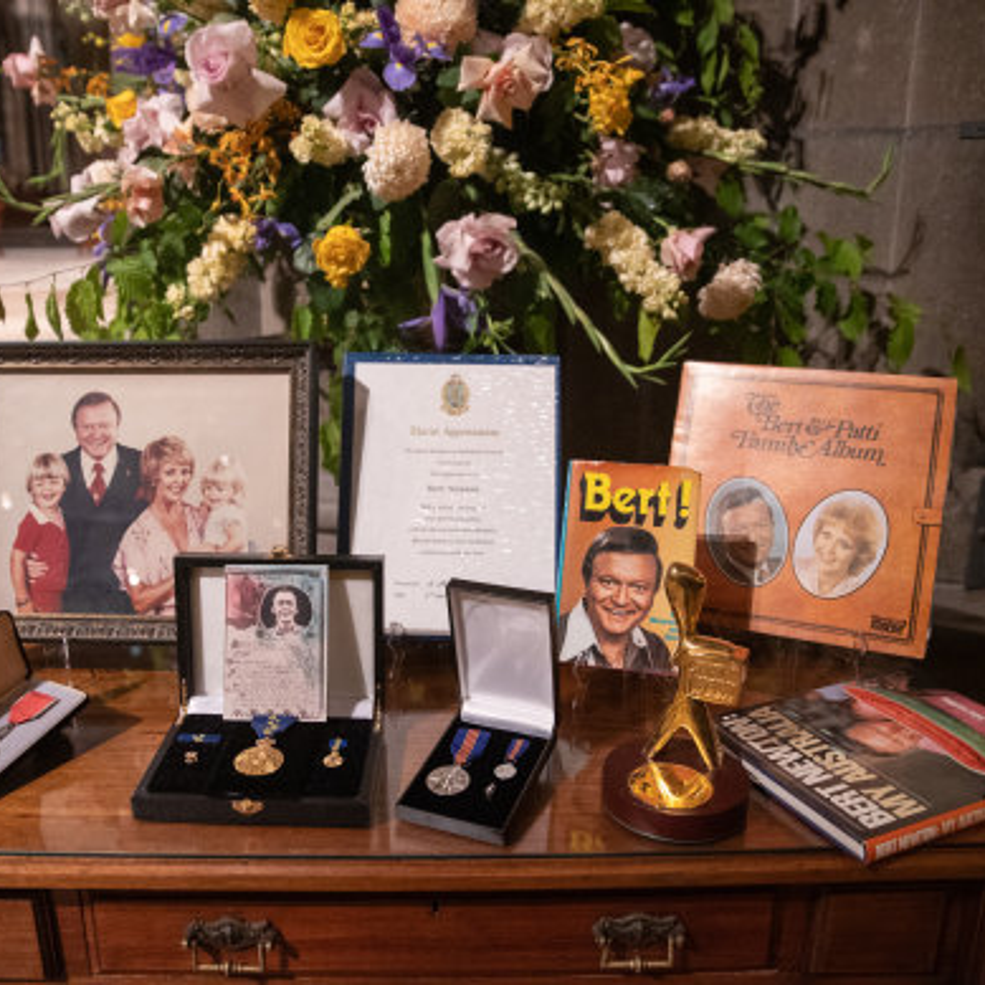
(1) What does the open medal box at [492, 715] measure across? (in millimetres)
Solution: About 99 mm, judging by the image.
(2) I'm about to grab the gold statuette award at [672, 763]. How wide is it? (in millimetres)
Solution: Somewhere near 119 mm.
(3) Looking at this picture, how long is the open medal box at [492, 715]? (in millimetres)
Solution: 257 mm, roughly.
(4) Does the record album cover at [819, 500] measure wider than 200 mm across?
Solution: yes
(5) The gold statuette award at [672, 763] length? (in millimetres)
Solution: around 250 mm
